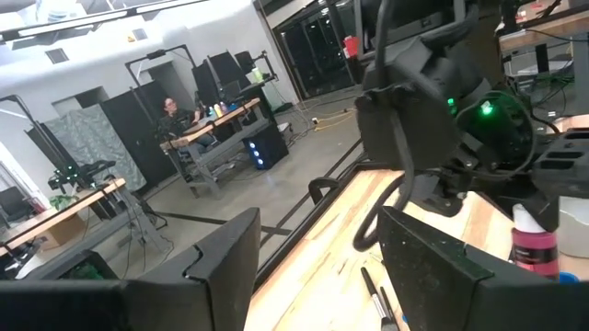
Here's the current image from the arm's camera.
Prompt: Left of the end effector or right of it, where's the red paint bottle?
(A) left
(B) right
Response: B

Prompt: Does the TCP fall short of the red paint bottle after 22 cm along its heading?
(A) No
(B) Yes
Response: A

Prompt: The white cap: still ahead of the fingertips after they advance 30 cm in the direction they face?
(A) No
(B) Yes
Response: A

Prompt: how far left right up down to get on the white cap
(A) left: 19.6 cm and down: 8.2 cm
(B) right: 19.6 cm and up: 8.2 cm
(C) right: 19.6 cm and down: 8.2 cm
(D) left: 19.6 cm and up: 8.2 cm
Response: C

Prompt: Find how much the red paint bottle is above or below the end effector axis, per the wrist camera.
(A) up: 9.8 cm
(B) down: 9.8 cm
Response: B

